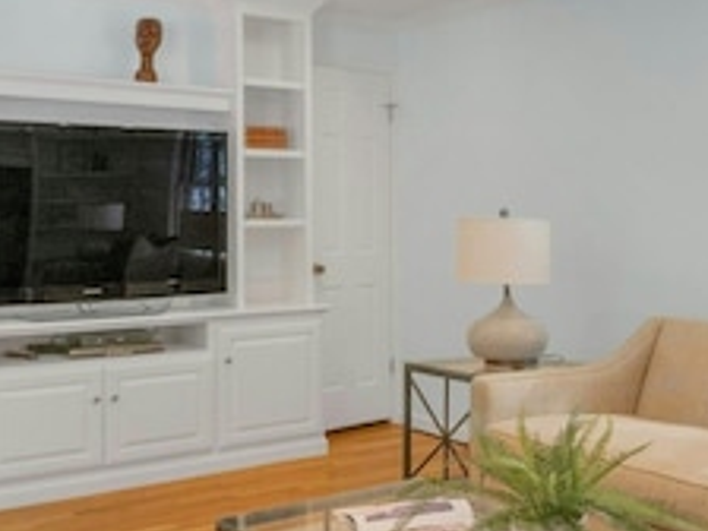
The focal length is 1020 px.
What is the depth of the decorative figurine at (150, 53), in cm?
489.5
